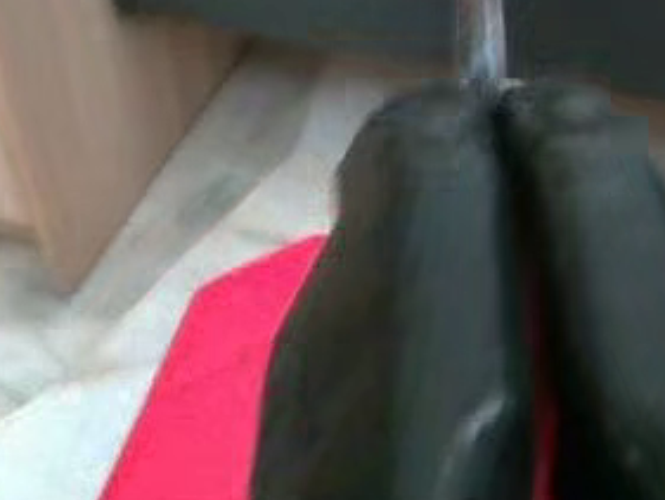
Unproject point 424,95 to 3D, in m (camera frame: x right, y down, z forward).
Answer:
(0.008, -0.013, 0.081)

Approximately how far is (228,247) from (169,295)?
0.262ft

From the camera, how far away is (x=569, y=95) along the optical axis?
3.19 inches

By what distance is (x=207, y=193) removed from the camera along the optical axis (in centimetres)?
105.0

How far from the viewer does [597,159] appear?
2.80 inches

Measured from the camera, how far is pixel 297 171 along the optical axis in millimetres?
1072

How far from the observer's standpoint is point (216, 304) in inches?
13.48

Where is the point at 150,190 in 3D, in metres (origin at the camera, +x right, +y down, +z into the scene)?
(-0.191, -0.065, 1.051)

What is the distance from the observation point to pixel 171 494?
0.29 metres

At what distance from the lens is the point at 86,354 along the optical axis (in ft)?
2.96

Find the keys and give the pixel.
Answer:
(479, 22)

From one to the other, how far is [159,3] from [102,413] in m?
0.36

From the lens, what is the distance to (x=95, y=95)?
0.90 meters

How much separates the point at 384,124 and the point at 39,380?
851 mm
